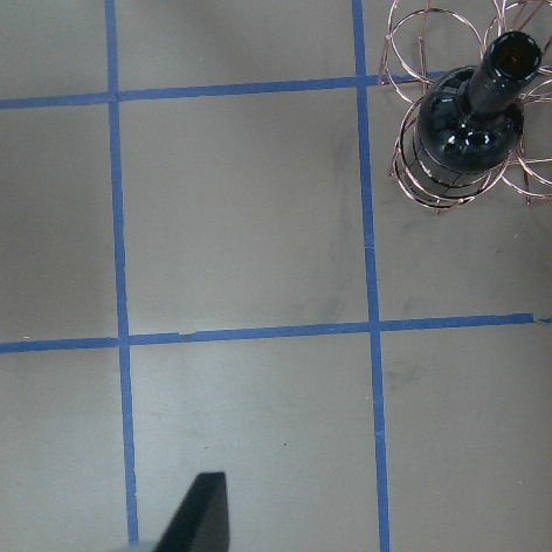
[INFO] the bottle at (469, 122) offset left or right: 0.06 m to the right
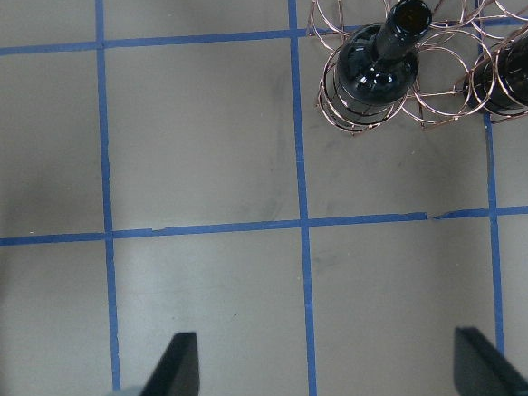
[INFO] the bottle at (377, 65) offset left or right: 0.06 m to the right
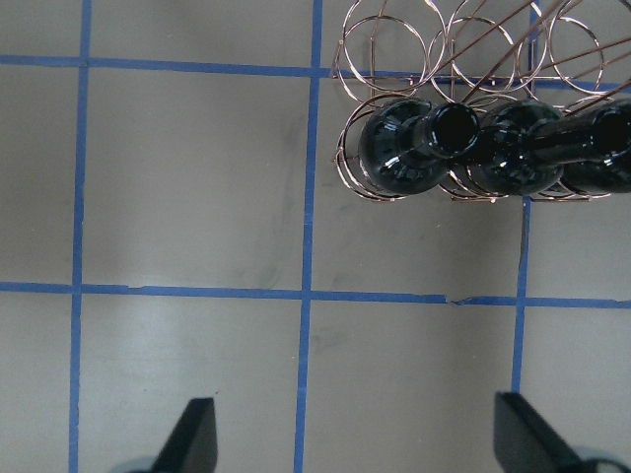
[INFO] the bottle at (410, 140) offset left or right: 0.05 m to the right
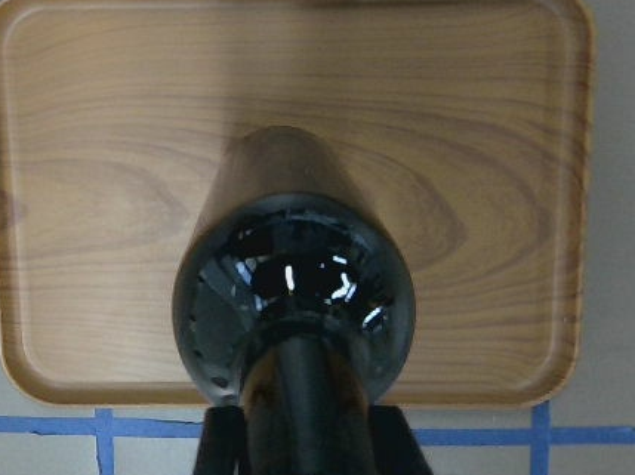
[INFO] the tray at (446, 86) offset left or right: 0.09 m to the right
